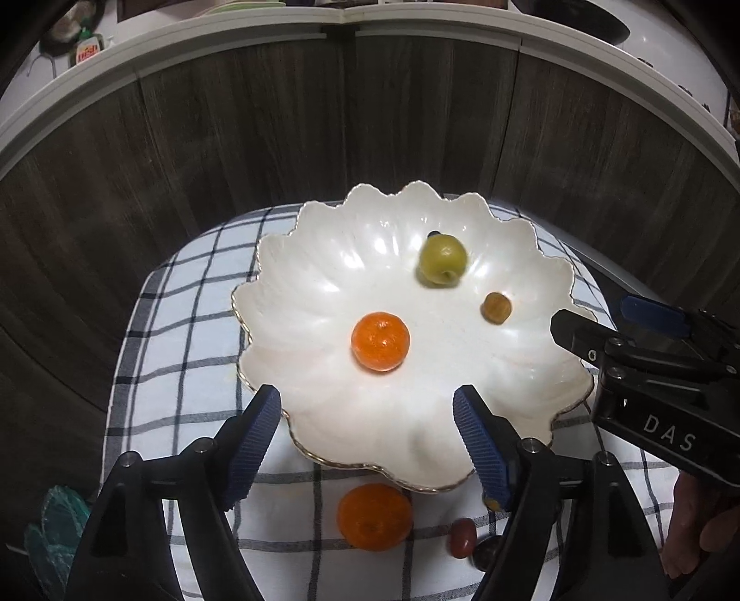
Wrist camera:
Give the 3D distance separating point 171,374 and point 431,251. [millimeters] 270 millimeters
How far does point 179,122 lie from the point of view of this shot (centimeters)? 30.1 centimeters
